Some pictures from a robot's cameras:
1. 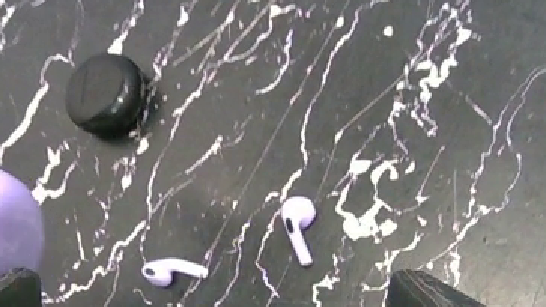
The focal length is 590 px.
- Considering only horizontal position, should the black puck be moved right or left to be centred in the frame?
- right
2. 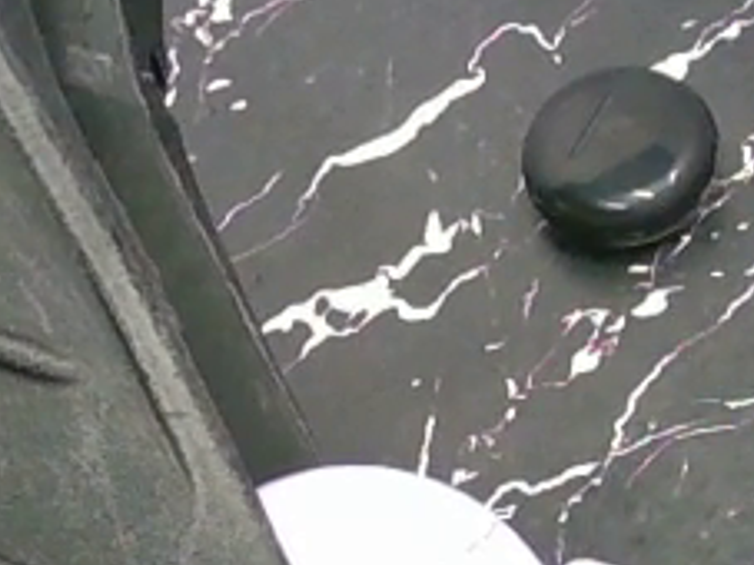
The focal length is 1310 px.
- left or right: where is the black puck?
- right
